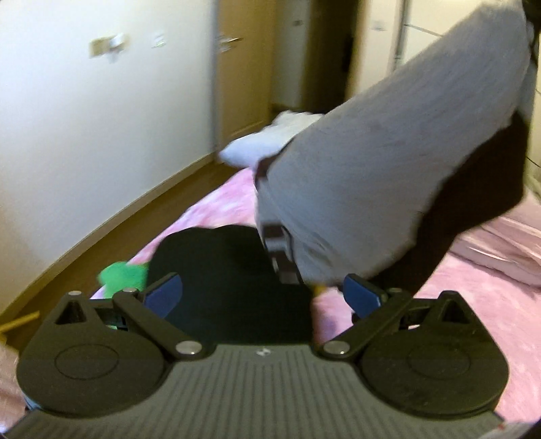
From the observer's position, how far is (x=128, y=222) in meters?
1.418

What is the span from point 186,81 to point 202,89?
16.9 cm

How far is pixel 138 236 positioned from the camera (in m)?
1.348

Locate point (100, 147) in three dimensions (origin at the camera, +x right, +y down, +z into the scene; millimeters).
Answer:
(-850, -368, 1087)

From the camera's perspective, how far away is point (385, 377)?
4.5cm

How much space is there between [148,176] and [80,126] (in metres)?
0.601

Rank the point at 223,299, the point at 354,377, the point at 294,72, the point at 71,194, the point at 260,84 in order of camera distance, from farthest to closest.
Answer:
the point at 294,72 > the point at 260,84 > the point at 71,194 > the point at 223,299 > the point at 354,377

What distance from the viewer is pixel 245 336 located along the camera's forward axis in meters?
0.355

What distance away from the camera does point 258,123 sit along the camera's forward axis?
222.8 centimetres

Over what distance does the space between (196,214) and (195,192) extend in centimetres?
110.6

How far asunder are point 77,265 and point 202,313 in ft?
3.953

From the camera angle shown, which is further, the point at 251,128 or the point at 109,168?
the point at 251,128

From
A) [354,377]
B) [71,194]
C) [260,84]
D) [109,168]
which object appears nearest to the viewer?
[354,377]

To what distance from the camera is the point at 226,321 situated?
36.5cm

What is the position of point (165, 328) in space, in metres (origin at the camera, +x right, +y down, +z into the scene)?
(-0.030, 0.034, 0.068)

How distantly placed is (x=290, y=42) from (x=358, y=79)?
1031 millimetres

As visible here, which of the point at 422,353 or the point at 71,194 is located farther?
the point at 71,194

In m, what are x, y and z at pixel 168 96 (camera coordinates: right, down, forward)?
(-0.576, -0.741, 1.335)

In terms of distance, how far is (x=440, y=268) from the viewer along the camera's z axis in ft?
2.068

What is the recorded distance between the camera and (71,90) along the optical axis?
2.599 ft

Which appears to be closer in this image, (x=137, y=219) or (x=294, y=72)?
(x=137, y=219)

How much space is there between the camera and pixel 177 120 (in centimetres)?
149.8

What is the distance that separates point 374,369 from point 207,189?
177.1 cm
